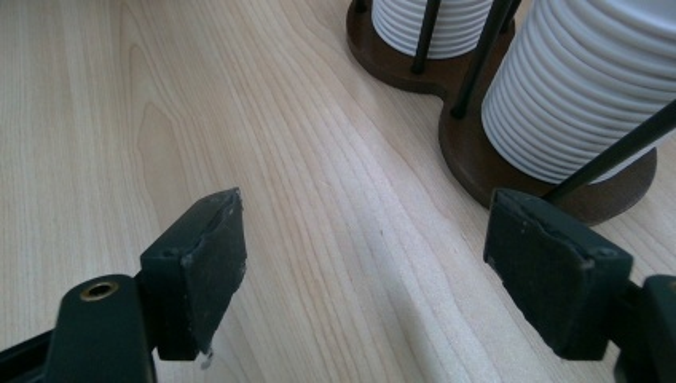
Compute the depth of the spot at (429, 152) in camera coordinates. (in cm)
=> 19.5 cm
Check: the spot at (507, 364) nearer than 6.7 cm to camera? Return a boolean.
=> false
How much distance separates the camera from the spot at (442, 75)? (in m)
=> 0.203 m
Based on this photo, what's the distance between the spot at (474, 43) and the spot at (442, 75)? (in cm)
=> 2.8 cm
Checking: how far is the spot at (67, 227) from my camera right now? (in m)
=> 0.187 m
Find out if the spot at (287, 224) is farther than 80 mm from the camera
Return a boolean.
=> true
